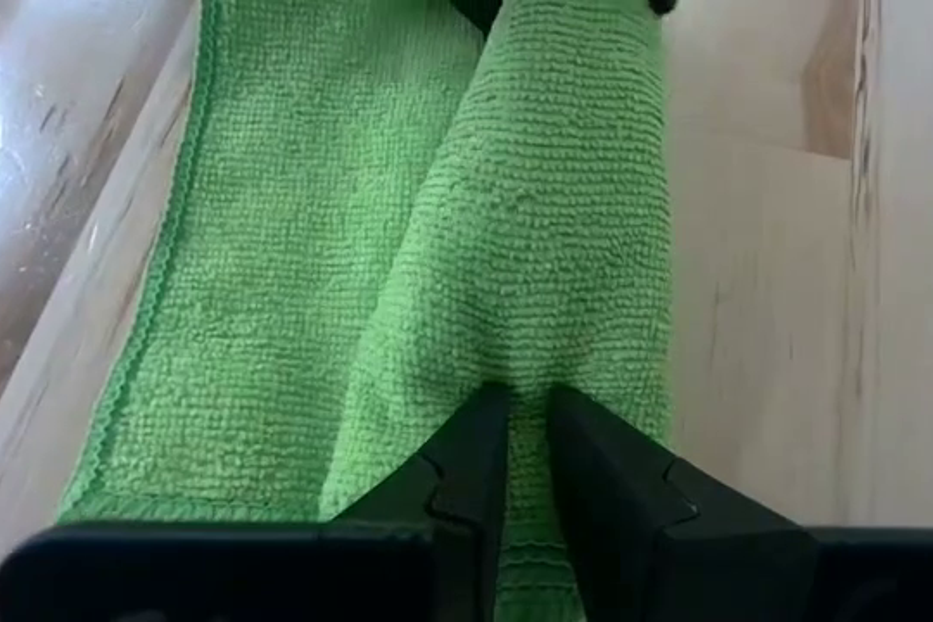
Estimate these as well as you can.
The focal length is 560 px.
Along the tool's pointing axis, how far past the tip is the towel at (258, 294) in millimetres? 22
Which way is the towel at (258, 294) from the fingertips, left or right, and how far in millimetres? left by 61
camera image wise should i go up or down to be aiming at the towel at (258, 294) up
